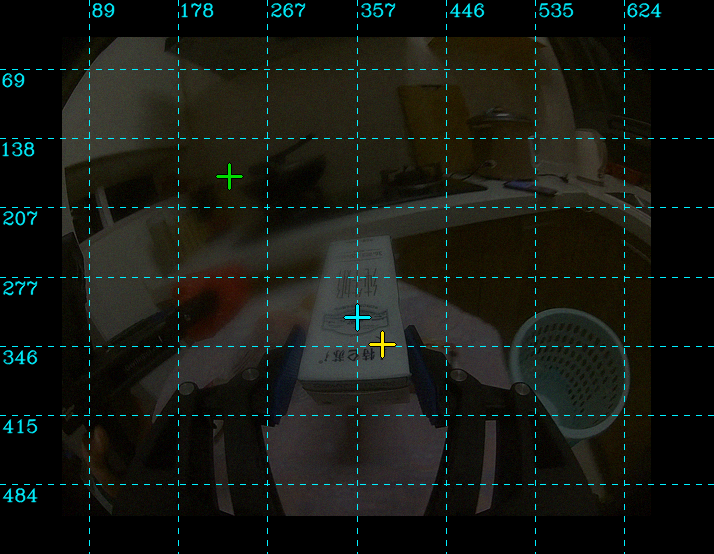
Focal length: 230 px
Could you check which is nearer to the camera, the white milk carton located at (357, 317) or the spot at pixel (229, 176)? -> white milk carton located at (357, 317)
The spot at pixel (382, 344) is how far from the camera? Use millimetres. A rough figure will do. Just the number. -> 102
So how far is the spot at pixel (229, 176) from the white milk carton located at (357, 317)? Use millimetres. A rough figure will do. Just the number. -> 1089
